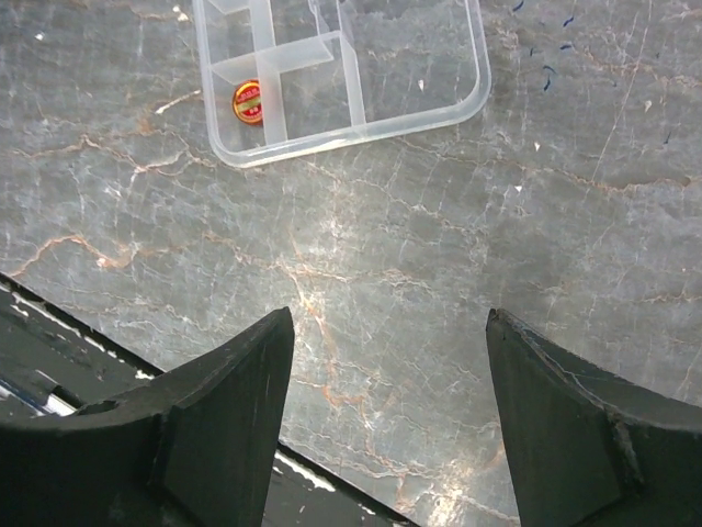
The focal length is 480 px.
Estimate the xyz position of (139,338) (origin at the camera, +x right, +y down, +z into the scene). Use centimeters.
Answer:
(-13.5, 4.8, 31.7)

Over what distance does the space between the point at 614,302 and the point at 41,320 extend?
36.3cm

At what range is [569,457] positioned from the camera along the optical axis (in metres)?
0.076

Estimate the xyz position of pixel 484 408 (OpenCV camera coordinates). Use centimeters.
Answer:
(7.3, 7.9, 25.2)

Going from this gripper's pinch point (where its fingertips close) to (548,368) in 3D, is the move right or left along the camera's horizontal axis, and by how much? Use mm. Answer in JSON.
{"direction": "right", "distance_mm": 27}

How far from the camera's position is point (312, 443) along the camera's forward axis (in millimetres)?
282

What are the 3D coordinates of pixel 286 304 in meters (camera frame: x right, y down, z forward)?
(-0.037, 0.024, 0.287)

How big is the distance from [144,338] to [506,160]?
0.816 ft

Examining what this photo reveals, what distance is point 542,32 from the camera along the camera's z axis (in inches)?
9.57

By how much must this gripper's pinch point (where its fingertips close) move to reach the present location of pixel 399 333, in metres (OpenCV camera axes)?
(0.016, 0.022, 0.117)

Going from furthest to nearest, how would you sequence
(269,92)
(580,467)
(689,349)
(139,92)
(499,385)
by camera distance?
(139,92)
(269,92)
(689,349)
(499,385)
(580,467)

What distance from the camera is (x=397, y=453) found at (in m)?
0.266

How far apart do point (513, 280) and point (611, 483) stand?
0.194m

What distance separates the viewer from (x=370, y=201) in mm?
271

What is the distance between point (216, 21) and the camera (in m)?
0.302

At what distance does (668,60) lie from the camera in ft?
0.737

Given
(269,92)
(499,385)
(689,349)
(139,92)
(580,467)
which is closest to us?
(580,467)

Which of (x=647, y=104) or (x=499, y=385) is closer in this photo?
(x=499, y=385)

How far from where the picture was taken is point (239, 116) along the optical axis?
0.940ft

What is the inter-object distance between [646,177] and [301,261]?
0.193 meters

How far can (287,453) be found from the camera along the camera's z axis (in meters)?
0.287

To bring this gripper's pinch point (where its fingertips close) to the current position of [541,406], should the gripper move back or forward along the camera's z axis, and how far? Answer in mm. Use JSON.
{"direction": "back", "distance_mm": 58}

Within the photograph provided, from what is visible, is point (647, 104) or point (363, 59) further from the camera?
point (363, 59)

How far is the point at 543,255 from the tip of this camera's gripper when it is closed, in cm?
13.2

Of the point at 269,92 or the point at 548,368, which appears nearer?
the point at 548,368

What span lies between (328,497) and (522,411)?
21.0 cm
